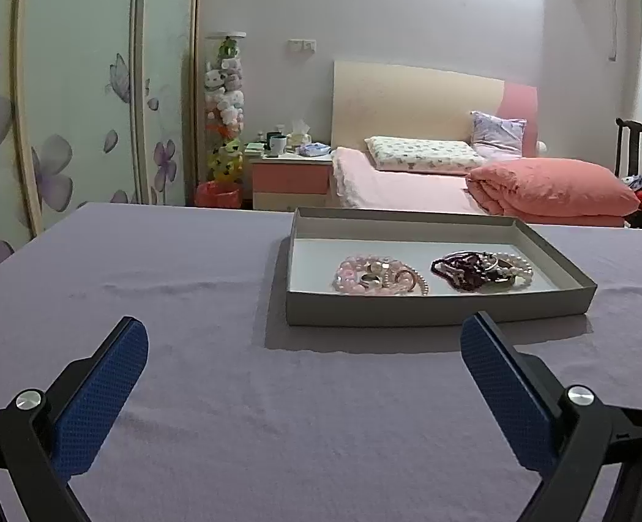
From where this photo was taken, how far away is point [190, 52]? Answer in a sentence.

In this image, the depth of point [190, 52] is roughly 6.3 ft.

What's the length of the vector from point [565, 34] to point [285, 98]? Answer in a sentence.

distance from point [565, 34] to point [285, 98] is roughly 7.1 ft

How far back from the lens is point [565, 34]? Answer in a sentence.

As far as I can tell, point [565, 34] is 6.5 ft from the camera.

